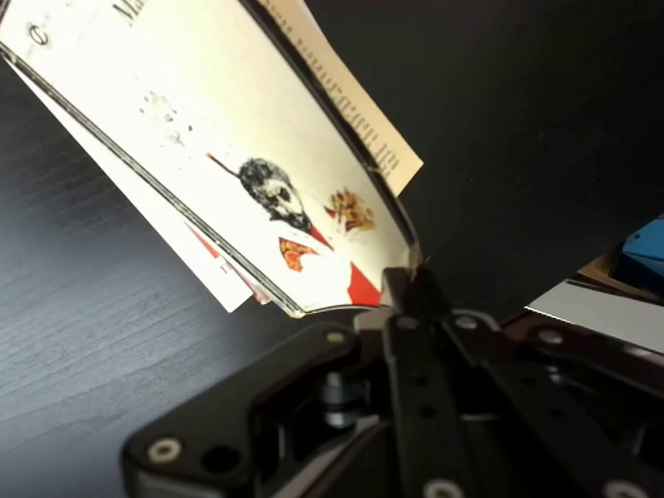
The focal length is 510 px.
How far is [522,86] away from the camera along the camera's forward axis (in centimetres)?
35.6

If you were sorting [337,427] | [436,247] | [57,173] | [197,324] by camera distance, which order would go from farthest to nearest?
[436,247], [197,324], [57,173], [337,427]

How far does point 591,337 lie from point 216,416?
0.290 ft

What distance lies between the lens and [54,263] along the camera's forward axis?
9.62 inches

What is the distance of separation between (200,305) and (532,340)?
0.658ft

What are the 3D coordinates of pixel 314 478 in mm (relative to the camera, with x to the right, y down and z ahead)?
(-3, 39, 86)

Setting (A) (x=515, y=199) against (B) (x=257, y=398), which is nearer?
(B) (x=257, y=398)

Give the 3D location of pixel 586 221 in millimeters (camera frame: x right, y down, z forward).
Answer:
(202, -22, 411)

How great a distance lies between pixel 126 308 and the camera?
26.4cm

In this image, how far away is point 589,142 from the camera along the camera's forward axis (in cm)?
39.5

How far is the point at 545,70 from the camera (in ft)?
1.187

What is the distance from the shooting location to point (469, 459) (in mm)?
76

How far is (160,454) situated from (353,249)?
103 mm

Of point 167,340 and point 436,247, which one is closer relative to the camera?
point 167,340

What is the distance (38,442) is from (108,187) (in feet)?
0.452

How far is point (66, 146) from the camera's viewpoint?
9.32 inches

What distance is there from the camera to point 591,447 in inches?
3.10

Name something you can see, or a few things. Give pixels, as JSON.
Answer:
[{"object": "cover", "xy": [197, 138]}]
